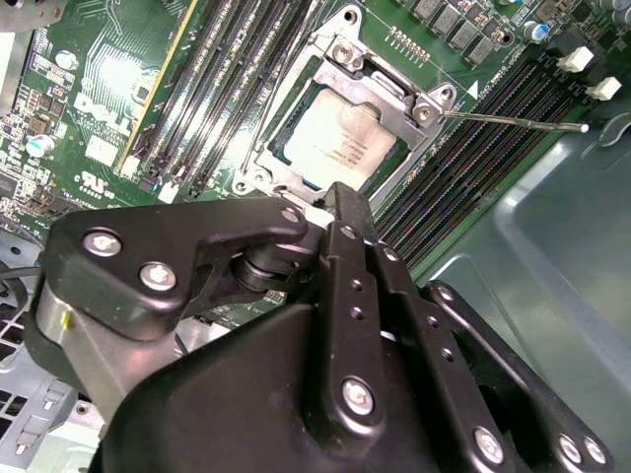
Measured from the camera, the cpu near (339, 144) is 18.5 cm away.
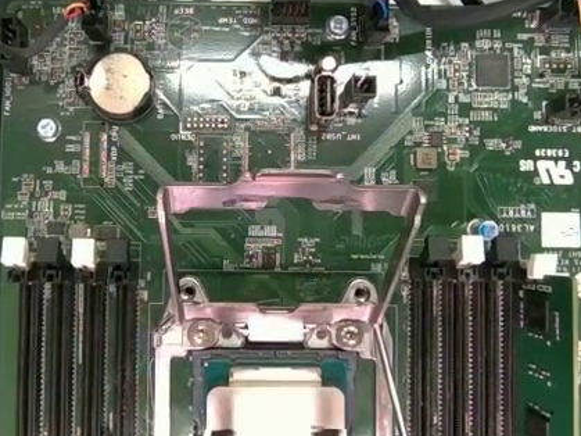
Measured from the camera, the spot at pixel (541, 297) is 16.7 cm away.
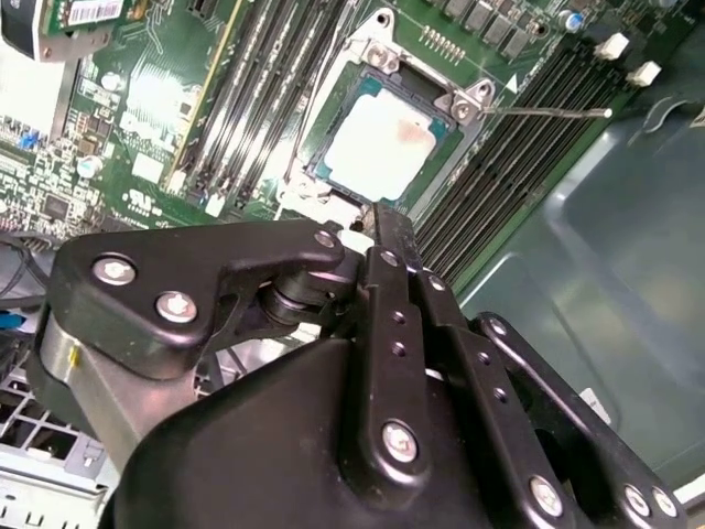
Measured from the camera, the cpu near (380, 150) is 20.7 cm away.
